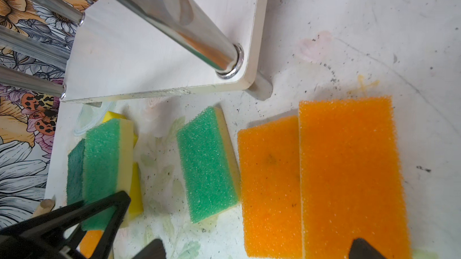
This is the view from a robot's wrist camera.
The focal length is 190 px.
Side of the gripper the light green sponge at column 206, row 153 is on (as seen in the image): left
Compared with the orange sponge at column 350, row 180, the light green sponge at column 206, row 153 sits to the left in the photo.
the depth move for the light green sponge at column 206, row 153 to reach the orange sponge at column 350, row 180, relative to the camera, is closer
